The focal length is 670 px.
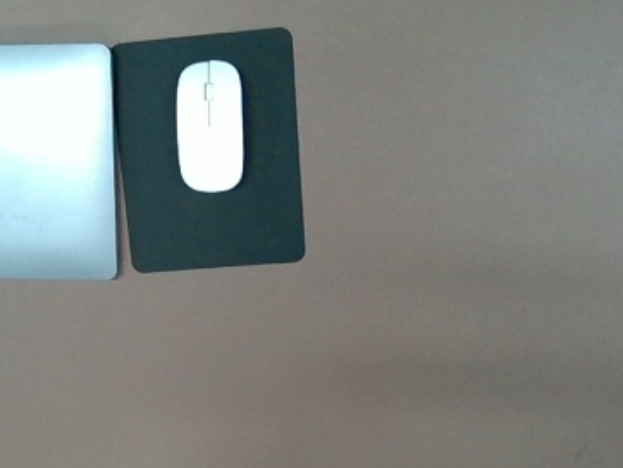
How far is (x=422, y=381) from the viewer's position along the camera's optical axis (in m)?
0.65

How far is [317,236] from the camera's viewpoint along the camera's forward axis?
2.056ft

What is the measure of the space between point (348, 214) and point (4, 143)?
32.1cm

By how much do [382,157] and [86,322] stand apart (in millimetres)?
318

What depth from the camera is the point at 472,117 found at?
625 mm

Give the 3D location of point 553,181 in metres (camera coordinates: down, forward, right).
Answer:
(-0.045, 0.635, 0.215)

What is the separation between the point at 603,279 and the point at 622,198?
75 millimetres

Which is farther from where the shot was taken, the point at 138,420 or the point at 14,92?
the point at 138,420

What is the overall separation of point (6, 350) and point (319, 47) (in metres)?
0.41

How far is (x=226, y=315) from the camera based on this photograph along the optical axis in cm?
62.9

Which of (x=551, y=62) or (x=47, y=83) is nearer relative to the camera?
(x=47, y=83)

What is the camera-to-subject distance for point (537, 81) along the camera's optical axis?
2.053ft

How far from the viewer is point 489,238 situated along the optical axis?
2.091 feet

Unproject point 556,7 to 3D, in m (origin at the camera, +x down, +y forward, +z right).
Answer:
(-0.192, 0.620, 0.208)

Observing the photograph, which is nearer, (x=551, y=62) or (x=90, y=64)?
(x=90, y=64)

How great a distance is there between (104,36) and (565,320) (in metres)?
0.50

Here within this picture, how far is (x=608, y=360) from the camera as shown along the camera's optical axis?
656 millimetres

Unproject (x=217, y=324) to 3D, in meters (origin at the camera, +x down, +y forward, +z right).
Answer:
(0.087, 0.629, -0.090)

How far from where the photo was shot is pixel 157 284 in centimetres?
62.1

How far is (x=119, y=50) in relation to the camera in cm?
59.7

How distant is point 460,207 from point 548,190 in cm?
7.9
